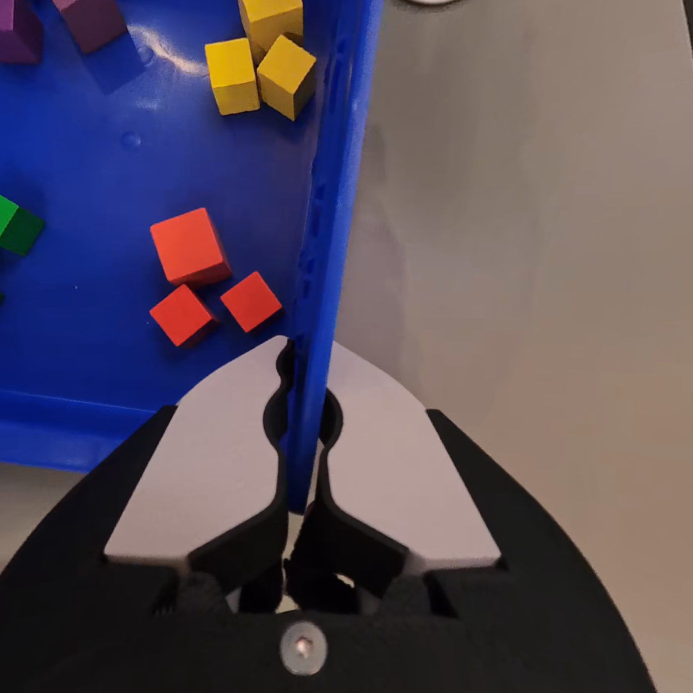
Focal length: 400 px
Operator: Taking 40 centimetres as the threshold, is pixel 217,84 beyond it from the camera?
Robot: No.
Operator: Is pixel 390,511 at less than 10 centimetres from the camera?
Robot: Yes.
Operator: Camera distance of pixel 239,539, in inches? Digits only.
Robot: 2.5
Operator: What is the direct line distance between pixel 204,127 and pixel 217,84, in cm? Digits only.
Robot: 2.3
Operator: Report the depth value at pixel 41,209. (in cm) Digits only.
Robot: 18.5
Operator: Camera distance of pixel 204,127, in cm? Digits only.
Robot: 19.9
